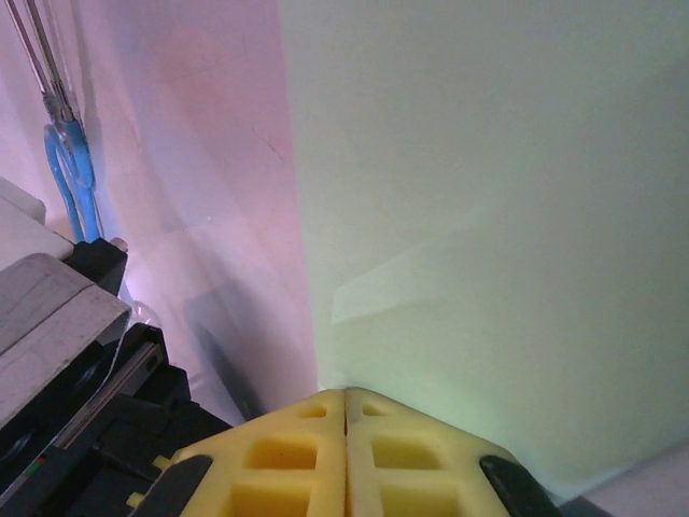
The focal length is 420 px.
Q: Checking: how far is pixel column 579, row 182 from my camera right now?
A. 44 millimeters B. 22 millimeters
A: A
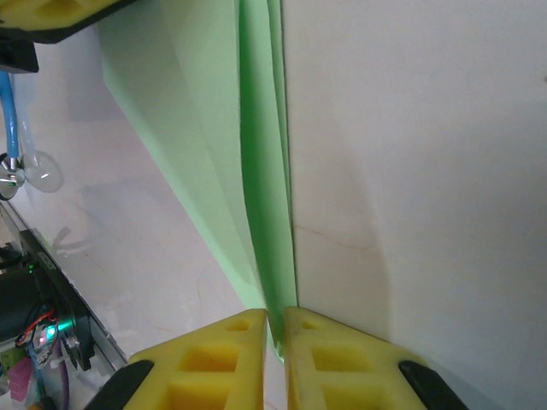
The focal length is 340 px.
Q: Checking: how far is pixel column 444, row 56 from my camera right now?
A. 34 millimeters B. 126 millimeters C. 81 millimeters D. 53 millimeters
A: D
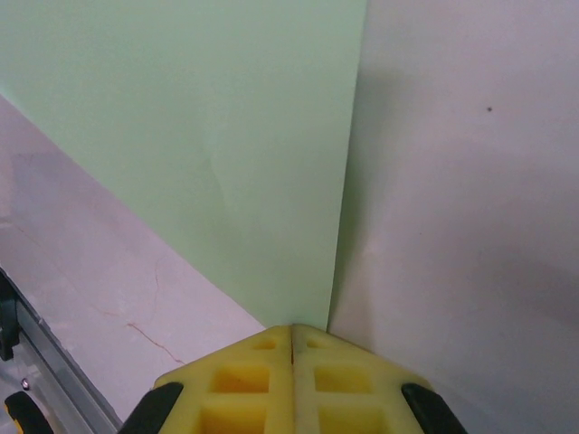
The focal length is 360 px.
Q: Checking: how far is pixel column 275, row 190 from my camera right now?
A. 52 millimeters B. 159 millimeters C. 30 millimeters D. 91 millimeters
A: D
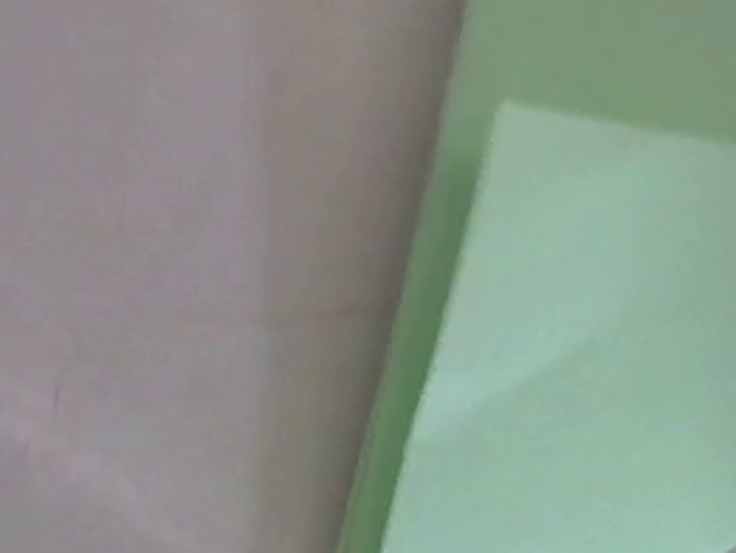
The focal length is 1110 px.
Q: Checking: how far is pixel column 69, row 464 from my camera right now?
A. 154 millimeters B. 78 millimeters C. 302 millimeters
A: A
